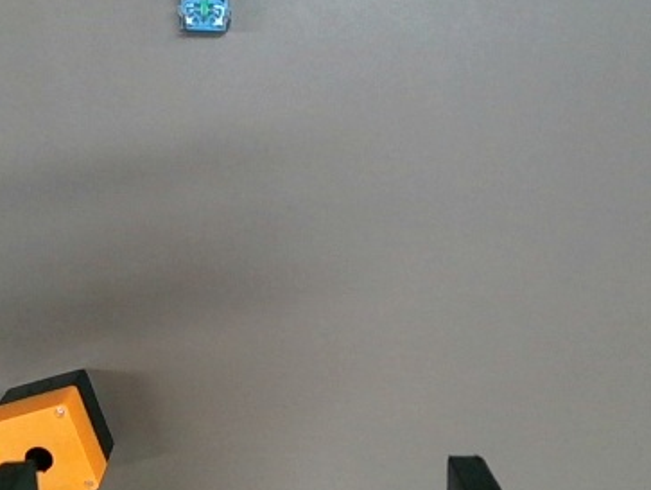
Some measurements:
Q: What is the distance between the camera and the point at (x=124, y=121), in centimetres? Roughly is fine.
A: 53 centimetres
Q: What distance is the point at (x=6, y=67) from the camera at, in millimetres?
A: 508 millimetres
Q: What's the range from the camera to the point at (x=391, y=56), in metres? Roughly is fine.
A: 0.53 metres
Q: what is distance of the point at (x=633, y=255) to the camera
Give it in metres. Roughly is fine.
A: 0.59 metres
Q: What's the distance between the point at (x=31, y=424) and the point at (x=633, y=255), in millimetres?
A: 502 millimetres
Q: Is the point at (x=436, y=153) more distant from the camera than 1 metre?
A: nope
